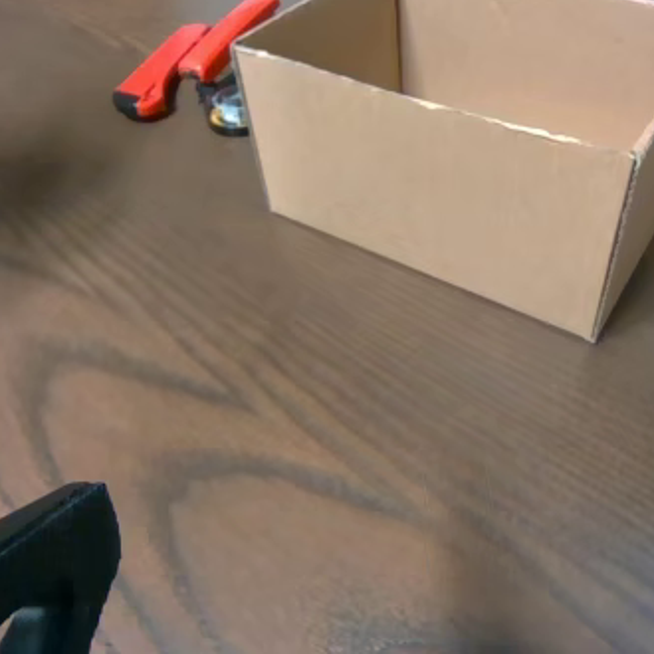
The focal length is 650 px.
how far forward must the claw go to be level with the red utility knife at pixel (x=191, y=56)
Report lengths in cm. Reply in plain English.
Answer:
The fingertips would draw even with the red utility knife at pixel (x=191, y=56) after a forward move of 39.3 cm.
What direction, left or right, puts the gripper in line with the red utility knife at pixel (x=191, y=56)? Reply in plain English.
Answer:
Aligning the TCP with the red utility knife at pixel (x=191, y=56) requires a shift to the left.
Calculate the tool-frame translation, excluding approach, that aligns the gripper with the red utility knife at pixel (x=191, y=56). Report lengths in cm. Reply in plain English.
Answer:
To center the red utility knife at pixel (x=191, y=56) on the tool axis, the gripper moves 15.7 cm to the left and 3.8 cm up.
